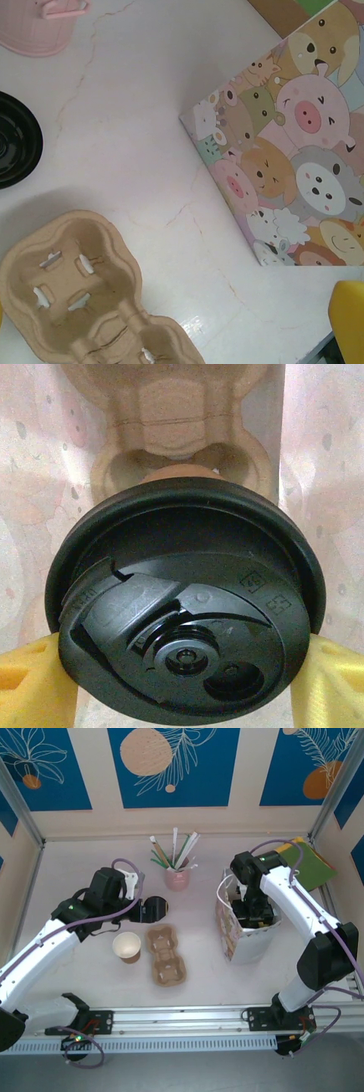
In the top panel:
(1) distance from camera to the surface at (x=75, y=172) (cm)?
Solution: about 31.9 centimeters
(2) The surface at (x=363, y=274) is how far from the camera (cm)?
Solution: about 50.8 centimeters
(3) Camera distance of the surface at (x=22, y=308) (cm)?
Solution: about 23.3 centimeters
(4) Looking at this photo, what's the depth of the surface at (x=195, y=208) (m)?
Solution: about 0.381 meters
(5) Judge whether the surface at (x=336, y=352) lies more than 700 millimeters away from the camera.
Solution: no
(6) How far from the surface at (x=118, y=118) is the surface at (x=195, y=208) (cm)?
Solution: about 13.3 centimeters
